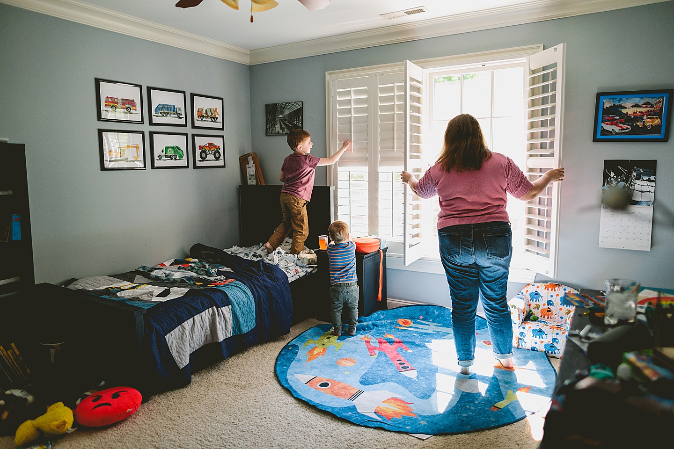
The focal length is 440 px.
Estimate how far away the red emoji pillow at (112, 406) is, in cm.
231.6
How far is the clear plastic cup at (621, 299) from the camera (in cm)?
144.1
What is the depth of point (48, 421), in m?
2.172
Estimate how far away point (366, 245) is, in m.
3.717
